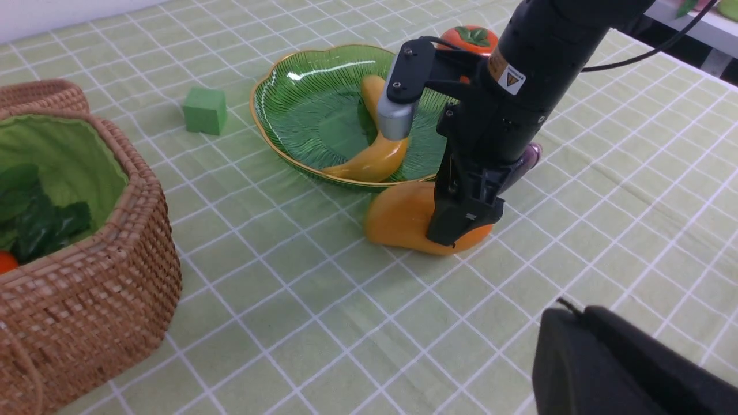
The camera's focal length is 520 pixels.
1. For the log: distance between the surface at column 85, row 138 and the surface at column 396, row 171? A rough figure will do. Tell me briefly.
Close to 289 millimetres.
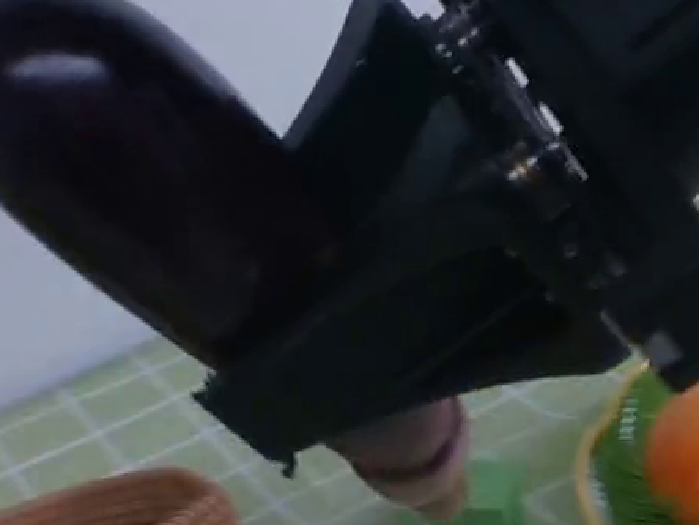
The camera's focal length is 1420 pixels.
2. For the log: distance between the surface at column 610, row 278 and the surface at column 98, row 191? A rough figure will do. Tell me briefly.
Close to 90 millimetres.
